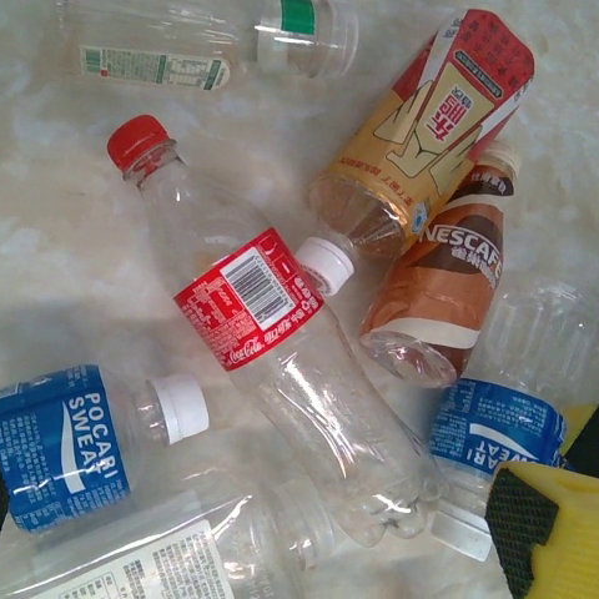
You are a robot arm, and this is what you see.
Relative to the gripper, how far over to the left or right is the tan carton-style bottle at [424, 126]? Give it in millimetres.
Maybe 93 millimetres right.
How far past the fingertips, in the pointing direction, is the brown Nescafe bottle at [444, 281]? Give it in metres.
About 0.164 metres along the axis.
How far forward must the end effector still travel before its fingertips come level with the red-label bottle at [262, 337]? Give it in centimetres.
About 12.5 centimetres along the axis.
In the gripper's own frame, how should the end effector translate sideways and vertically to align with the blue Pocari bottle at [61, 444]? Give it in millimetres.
It's 72 millimetres left and 62 millimetres down.
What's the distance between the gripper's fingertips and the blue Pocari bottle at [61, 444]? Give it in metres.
roughly 0.123 metres
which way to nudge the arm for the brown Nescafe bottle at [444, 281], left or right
Right, I think.
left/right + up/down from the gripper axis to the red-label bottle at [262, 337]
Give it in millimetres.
Move the gripper 8 millimetres right and 40 millimetres down.
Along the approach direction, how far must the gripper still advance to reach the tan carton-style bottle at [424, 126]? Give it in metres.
0.199 metres or so.
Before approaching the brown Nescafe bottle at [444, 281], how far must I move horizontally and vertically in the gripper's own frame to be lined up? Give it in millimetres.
It's 103 millimetres right and 29 millimetres down.
